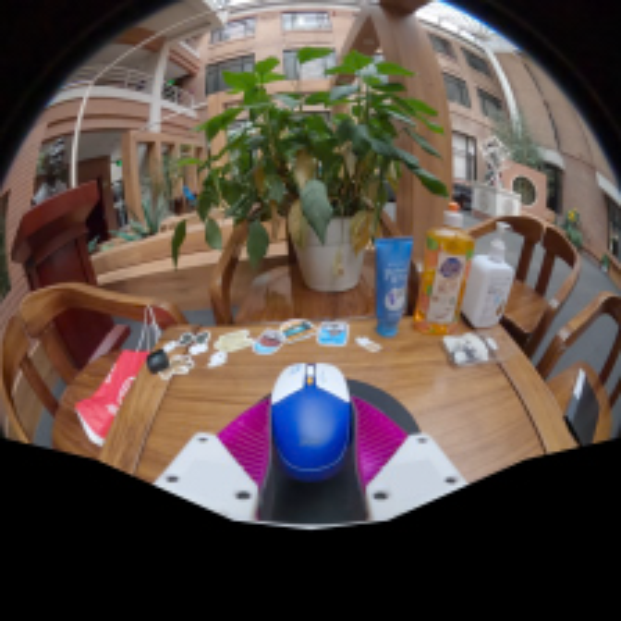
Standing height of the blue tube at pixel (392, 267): 15 cm
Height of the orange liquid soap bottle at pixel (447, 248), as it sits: 20 cm
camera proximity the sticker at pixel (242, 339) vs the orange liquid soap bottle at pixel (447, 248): the orange liquid soap bottle
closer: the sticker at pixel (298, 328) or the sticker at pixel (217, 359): the sticker at pixel (217, 359)
